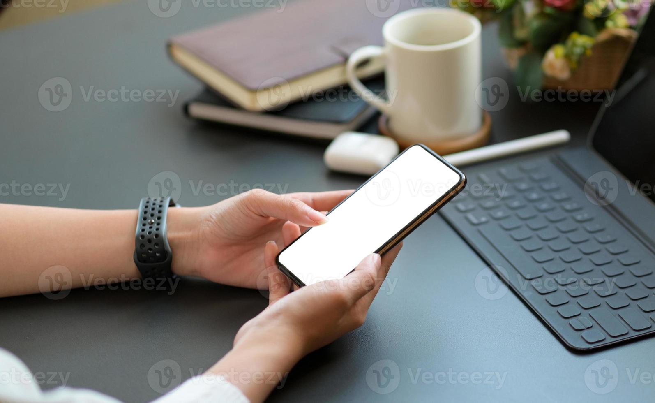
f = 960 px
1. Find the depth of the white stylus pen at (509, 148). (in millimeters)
794 millimeters
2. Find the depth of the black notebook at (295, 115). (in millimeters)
829 millimeters
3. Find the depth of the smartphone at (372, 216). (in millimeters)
669 millimeters
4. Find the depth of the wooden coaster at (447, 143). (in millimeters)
797 millimeters
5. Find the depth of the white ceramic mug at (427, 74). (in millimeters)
771 millimeters
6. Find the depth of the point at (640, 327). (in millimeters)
630 millimeters
